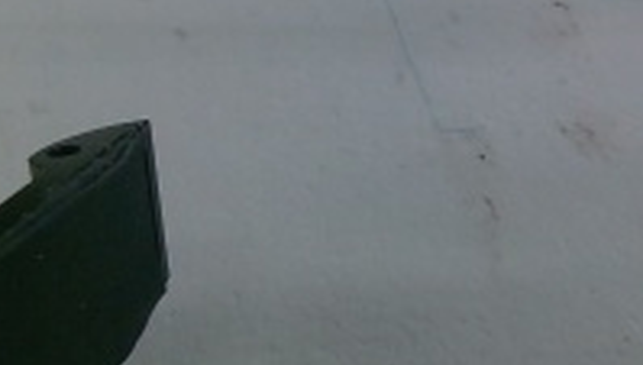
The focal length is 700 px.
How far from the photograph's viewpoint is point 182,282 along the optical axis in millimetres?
154

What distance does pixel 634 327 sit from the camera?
160 mm

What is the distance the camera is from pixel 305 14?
203 mm

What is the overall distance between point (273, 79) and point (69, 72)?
1.92 inches

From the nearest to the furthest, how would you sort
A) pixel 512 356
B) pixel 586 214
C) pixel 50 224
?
pixel 50 224 < pixel 512 356 < pixel 586 214

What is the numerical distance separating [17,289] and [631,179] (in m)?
0.163

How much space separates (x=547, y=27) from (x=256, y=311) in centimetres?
13.1

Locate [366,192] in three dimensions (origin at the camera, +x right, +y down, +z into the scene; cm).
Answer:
(1.1, 0.2, 17.2)

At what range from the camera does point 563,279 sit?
165mm

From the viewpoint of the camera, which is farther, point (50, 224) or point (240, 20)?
point (240, 20)

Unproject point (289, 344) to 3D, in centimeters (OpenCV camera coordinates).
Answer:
(-0.6, 3.2, 14.9)

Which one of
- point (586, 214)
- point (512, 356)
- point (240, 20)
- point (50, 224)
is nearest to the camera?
point (50, 224)

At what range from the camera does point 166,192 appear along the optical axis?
165 mm

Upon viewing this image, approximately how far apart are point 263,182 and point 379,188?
28 millimetres

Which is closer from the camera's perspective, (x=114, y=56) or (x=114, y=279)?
(x=114, y=279)

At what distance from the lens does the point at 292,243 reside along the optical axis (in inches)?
6.36

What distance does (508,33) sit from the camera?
21.2 cm

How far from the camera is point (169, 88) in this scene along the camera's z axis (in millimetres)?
181

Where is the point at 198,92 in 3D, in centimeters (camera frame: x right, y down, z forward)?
(-3.0, -2.3, 18.2)

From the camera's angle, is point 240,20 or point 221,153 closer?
point 221,153

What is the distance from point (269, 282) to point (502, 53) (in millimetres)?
102

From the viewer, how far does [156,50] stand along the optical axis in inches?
7.37

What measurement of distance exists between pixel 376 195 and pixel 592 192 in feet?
0.195
